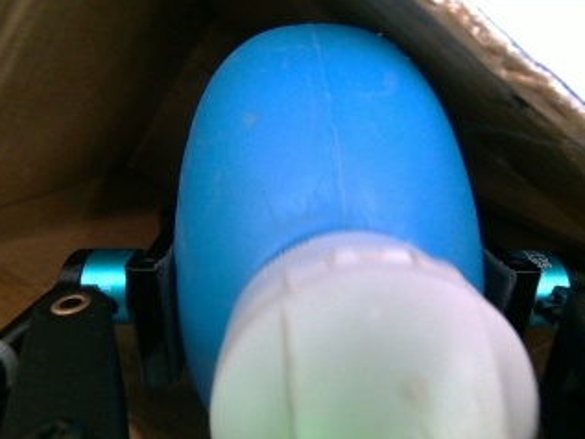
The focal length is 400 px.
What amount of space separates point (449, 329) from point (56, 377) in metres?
0.054

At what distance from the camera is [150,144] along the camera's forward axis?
0.735ft

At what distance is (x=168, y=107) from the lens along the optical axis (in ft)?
0.720

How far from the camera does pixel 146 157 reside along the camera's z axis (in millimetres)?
226

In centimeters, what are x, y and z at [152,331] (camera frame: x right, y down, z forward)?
(-2.9, 2.3, 8.2)

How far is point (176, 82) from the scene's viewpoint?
0.213 m

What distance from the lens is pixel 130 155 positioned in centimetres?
21.9

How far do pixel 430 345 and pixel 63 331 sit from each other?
55 mm

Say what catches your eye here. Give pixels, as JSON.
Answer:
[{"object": "white cap", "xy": [368, 358]}, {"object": "blue rubber bulb", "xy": [329, 172]}]

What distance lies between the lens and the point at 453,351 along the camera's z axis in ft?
0.166

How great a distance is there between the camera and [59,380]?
5.4cm

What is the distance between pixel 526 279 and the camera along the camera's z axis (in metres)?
0.083

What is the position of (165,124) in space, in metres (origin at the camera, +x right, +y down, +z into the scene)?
(-0.071, -0.053, 0.222)
